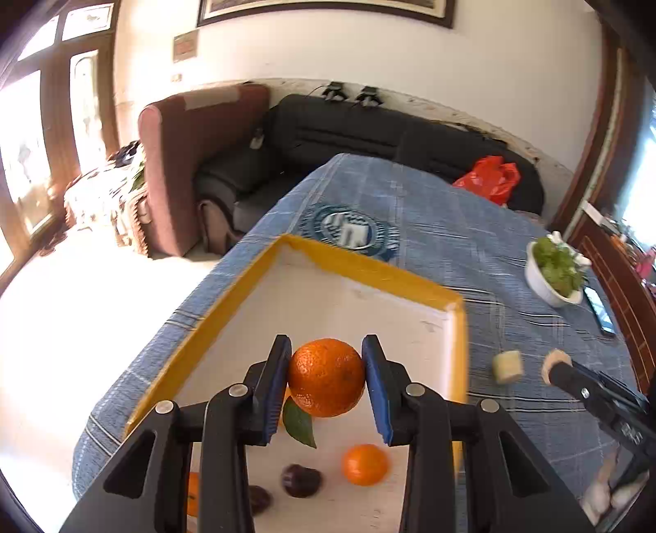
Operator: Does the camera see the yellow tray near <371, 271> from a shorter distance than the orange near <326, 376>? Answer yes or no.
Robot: No
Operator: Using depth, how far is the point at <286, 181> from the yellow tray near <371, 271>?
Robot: In the real scene, the point at <286, 181> and the yellow tray near <371, 271> are separated by 1.187 m, point to point.
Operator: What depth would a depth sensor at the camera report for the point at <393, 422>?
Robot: The distance between the lens and the point at <393, 422> is 0.065 m.
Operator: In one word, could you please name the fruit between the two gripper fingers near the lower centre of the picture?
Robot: Orange
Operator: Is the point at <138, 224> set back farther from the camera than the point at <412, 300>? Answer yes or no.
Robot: Yes
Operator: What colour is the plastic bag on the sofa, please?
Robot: The plastic bag is red.
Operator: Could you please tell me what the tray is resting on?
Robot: The tray is resting on a surface covered with a blue patterned cloth.
